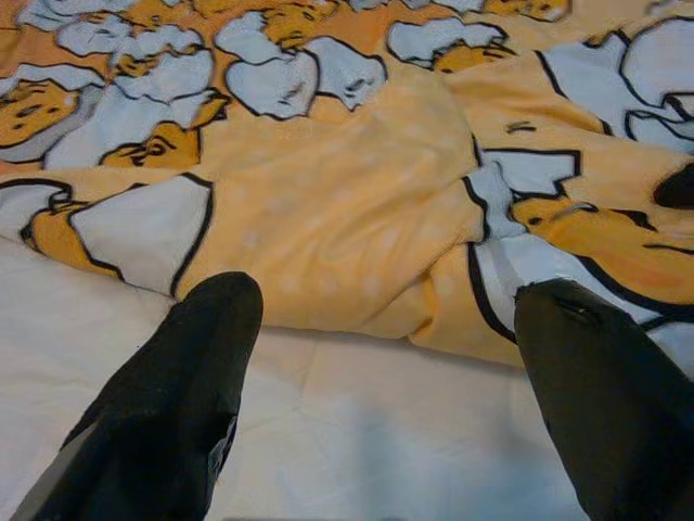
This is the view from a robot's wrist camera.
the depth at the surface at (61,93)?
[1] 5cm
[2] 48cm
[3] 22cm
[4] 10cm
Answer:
2
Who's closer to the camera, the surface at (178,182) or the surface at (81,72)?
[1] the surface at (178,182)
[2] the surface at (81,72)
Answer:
1
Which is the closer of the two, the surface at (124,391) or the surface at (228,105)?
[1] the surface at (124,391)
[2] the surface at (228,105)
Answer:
1
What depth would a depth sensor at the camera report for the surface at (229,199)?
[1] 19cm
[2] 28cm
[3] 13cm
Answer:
2
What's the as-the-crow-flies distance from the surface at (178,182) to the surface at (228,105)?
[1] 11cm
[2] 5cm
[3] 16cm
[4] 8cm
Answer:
3
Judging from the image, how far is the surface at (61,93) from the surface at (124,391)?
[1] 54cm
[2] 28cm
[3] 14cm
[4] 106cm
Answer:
1
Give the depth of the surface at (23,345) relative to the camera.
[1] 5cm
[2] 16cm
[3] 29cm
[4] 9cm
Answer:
3
